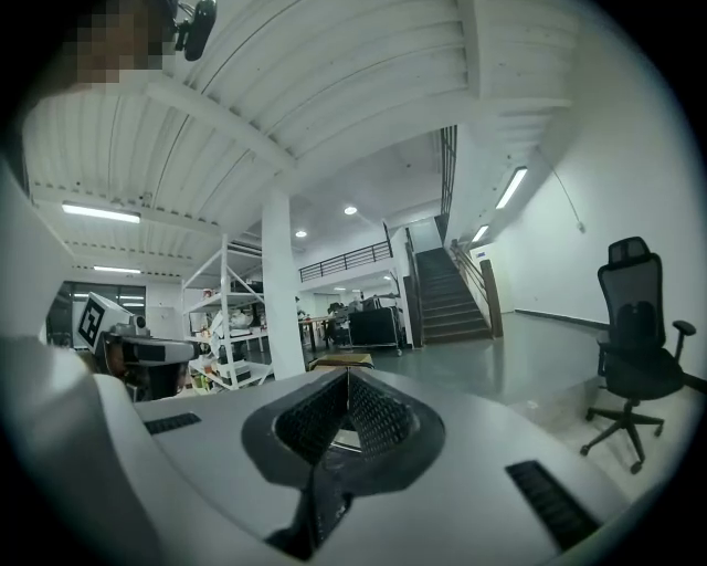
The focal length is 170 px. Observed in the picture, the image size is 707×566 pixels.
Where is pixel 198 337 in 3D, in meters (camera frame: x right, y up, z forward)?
(-2.009, -0.667, 1.726)

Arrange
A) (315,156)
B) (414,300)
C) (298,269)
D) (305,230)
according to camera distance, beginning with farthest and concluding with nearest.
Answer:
(298,269) > (305,230) > (414,300) > (315,156)

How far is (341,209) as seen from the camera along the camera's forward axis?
6.77 m

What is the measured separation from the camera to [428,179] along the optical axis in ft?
18.52

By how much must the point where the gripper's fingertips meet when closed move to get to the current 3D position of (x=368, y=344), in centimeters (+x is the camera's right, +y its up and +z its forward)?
(33.6, -93.0, 268.8)

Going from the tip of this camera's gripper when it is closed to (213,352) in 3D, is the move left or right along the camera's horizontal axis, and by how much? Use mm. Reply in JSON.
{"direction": "left", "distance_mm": 1311}

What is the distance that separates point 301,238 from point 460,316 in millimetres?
7854

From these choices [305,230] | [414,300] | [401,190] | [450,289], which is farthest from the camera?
[305,230]

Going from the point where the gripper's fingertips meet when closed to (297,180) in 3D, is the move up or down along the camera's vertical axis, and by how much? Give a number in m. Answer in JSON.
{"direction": "up", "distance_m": 1.288}

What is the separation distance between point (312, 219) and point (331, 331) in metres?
5.20

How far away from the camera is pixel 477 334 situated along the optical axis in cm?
240.8

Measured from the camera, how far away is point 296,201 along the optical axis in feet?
18.86

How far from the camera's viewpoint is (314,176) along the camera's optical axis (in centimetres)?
165.8

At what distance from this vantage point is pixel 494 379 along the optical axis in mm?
1139

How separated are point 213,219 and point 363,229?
6808 millimetres

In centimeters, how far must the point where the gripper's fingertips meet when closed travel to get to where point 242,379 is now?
178.6

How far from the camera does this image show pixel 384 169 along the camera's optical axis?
17.070 ft

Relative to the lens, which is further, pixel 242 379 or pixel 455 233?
pixel 455 233

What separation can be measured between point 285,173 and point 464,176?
8.644ft

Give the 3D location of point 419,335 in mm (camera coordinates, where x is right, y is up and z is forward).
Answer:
(1239, -852, 2778)

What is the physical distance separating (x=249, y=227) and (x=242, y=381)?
223.1 centimetres

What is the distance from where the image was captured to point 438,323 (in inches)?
121.45

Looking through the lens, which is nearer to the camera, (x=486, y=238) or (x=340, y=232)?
(x=486, y=238)

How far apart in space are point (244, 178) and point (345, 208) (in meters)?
5.56

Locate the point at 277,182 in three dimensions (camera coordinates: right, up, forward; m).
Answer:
(-0.884, 1.295, 1.780)

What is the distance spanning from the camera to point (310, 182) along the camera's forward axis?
5.729 ft

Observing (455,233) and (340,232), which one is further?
(340,232)
